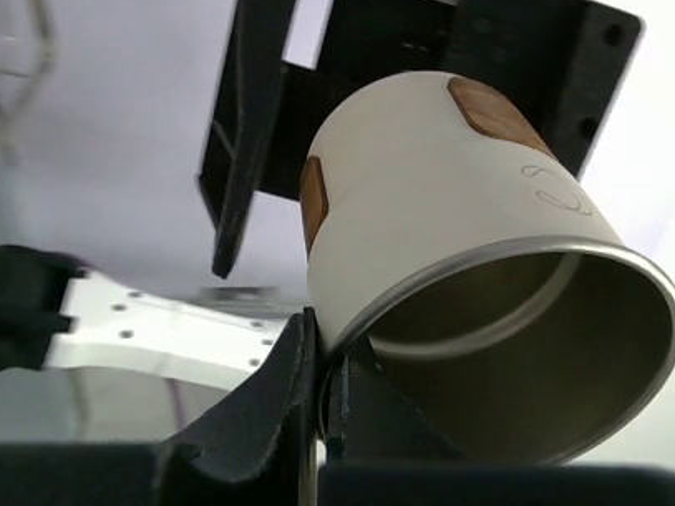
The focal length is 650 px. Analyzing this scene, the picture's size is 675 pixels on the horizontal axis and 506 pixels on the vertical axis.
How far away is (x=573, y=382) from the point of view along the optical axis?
0.524 ft

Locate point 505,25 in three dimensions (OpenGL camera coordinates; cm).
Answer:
(5.9, 8.0, -22.4)

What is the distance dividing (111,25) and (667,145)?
68.8 centimetres

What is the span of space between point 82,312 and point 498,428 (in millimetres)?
387

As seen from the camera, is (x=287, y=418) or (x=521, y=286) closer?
(x=287, y=418)

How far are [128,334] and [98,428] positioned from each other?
0.659m

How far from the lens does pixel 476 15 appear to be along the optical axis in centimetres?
22.3

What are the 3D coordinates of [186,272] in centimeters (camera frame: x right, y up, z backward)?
(-19.7, -2.6, -85.5)

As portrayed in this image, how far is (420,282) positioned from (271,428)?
0.040 metres

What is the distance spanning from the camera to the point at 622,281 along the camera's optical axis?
14.4 cm

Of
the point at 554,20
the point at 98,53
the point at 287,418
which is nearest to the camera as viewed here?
the point at 287,418

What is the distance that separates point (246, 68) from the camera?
20.1cm

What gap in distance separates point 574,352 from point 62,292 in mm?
414

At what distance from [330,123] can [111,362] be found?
367 mm

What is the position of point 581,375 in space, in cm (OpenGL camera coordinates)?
(6.1, -3.0, -15.9)

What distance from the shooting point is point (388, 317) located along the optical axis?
17.7 cm

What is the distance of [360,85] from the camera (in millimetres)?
248

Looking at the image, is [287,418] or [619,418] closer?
[287,418]

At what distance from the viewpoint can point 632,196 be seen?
882 millimetres

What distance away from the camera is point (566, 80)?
21.2 centimetres

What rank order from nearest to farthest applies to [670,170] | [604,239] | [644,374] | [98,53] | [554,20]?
[604,239]
[644,374]
[554,20]
[98,53]
[670,170]

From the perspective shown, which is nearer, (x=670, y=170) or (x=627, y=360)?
(x=627, y=360)

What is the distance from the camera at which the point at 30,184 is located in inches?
29.86
